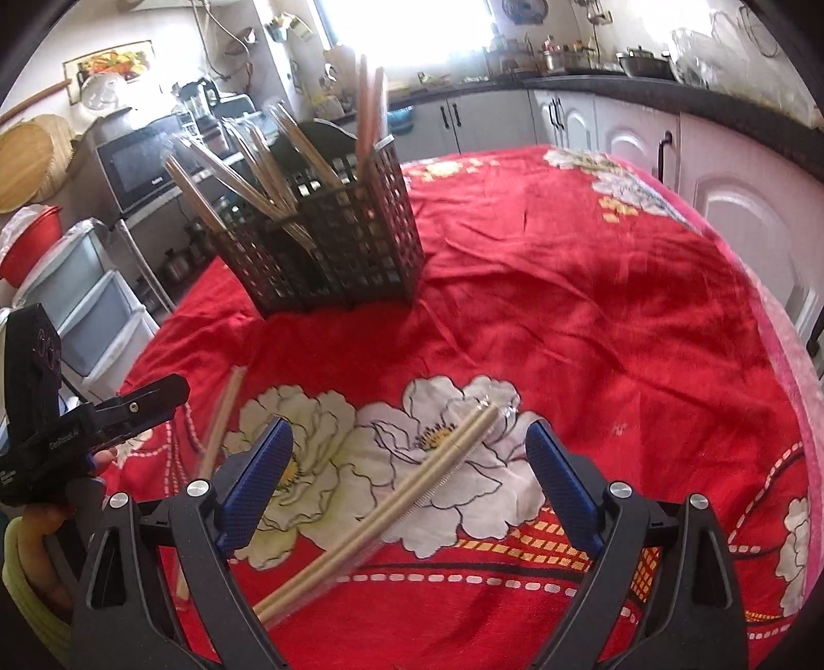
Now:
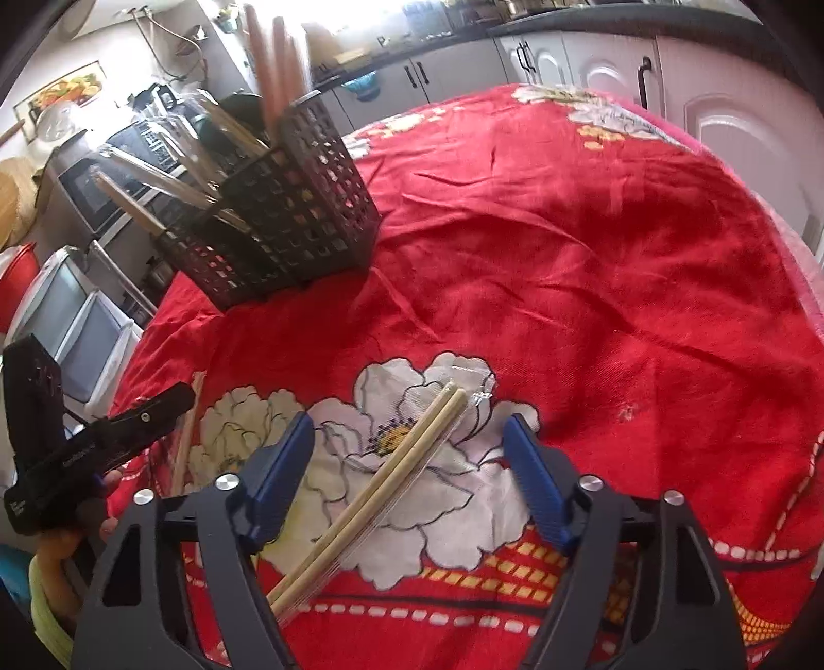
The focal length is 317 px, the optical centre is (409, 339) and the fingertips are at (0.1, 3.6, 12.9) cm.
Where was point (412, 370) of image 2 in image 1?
[453, 386]
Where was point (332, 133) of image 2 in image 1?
[399, 176]
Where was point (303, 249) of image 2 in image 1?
[359, 274]
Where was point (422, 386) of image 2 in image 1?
[462, 400]
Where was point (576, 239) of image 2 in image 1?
[589, 299]
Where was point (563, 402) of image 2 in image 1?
[571, 419]
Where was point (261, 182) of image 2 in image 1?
[338, 209]
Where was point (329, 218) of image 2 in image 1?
[391, 253]
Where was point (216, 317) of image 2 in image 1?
[257, 320]
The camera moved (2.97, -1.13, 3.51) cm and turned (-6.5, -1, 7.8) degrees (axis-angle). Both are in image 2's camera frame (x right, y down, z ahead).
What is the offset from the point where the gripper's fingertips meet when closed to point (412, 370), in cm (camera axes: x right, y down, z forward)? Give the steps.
Match in image 1: (453, 386)
Lens distortion: small
Without the rotation = (453, 386) rotated by (6.5, 1, -7.8) degrees = (462, 343)
Parallax in x = 462 - 412 = 50 px
Pixels from centre = 462 - 409 = 53 px
Depth = (focal length * move right - pixels from centre * move ahead) / parallax = (317 * 2.97 - 53 * 3.51) / 50 = (941.49 - 186.03) / 50 = 755.46 / 50 = 15.1 cm
Right of the camera = (x - centre x) * depth / focal length = (412 - 409) * 15.1 / 317 = 0.1 cm
Down from the camera = (y - centre y) * depth / focal length = (370 - 339) * 15.1 / 317 = 1.5 cm
Offset = (right, down, depth) - fingertips = (0.1, 1.5, 15.1) - (0.1, 3.6, 12.9) = (0.0, -2.1, 2.2) cm
Would closing now pinch that exact spot? no
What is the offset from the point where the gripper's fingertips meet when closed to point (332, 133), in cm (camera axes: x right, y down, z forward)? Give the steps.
Match in image 1: (399, 176)
Lens distortion: too large to triangulate
Depth by eye: about 18.3 cm
Right of the camera: about -5.4 cm
Down from the camera: about -14.4 cm
Offset = (right, down, depth) - fingertips = (-5.4, -14.4, 18.3) - (0.1, 3.6, 12.9) = (-5.5, -18.0, 5.4) cm
Would closing now pinch that exact spot? no
